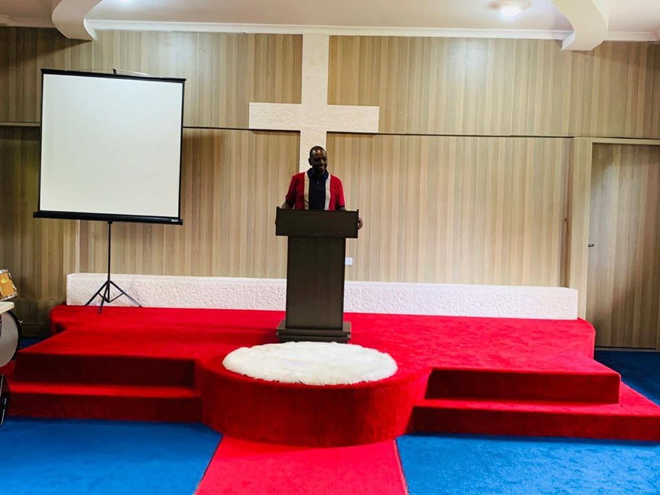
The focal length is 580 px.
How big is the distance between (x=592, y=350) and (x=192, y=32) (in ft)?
14.0

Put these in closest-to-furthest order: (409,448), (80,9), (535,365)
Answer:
1. (409,448)
2. (535,365)
3. (80,9)

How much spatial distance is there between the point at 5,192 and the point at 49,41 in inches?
55.3

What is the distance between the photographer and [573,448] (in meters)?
2.99

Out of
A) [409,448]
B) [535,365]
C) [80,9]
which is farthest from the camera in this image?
[80,9]

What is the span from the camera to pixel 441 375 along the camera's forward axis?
335cm

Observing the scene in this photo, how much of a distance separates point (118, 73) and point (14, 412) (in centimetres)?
302

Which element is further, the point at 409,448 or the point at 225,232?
the point at 225,232

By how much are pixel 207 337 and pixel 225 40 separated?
269cm

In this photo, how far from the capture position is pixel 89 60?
16.9 feet

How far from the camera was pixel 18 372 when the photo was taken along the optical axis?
11.3 feet

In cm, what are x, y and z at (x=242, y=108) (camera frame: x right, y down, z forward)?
(-77, -123, 512)

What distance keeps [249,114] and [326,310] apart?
2.18 meters

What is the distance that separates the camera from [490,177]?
16.9 feet

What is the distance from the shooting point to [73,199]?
15.4 ft

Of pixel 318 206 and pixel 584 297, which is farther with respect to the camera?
pixel 584 297

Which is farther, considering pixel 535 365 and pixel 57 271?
pixel 57 271

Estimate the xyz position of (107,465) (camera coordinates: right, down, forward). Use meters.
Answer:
(-1.02, 1.00, 2.65)

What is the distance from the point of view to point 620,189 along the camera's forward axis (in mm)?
5258

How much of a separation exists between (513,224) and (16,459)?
4145 millimetres

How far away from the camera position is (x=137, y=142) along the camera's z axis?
475 centimetres

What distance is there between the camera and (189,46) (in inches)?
202

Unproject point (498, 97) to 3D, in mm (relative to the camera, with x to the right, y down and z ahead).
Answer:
(1479, -1315, 5098)
